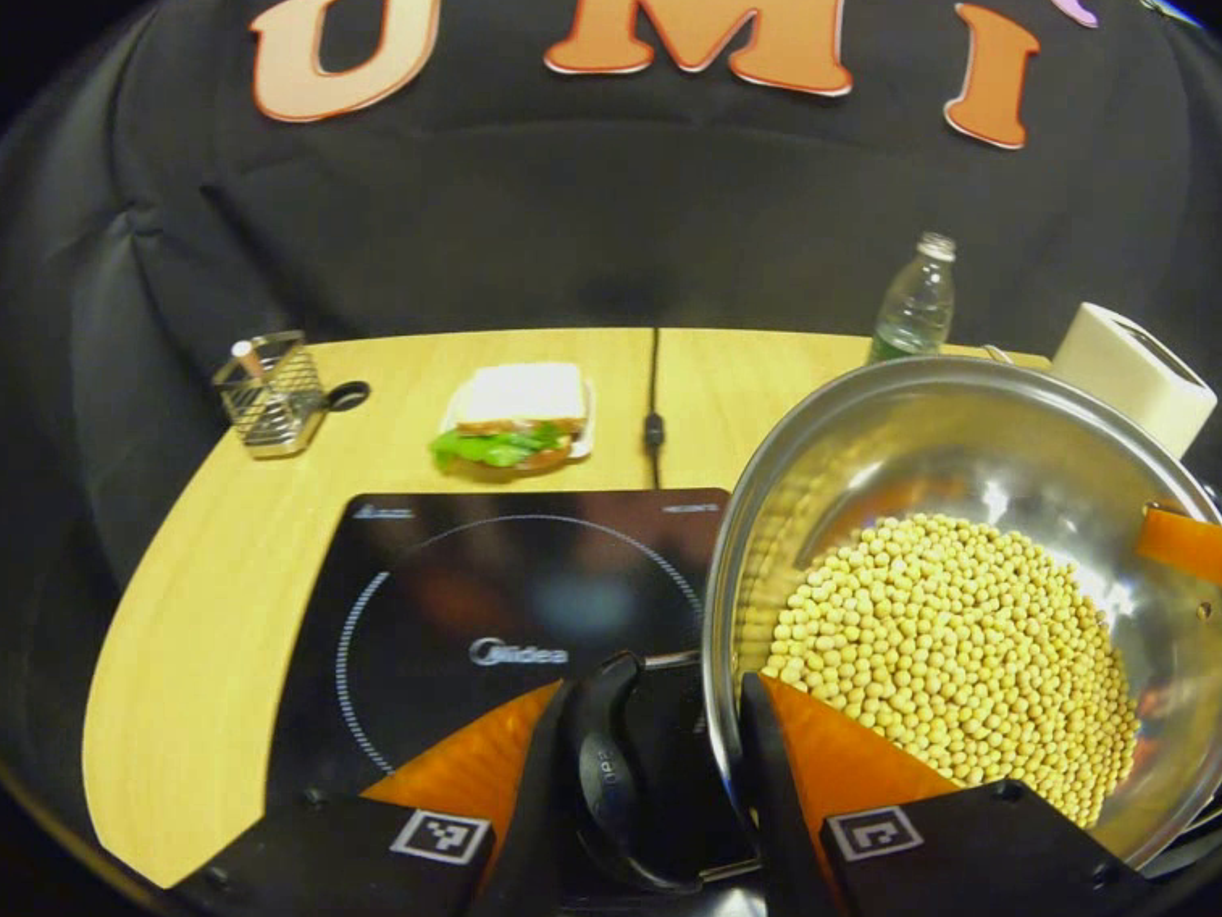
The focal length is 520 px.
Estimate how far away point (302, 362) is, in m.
0.425
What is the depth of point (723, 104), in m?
0.415
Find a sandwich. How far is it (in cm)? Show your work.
Position in the image: (520, 406)
Edge pixels: (449, 417), (586, 417)
Size in pixels = 586 - 449 = 137 px
Physical size ≈ 11.9 cm
Depth = focal length × physical size / size in pixels = 520 × 11.9 / 137 = 45.2 cm
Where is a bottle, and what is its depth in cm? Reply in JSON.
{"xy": [916, 314], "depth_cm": 39.4}
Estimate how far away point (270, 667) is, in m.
0.243
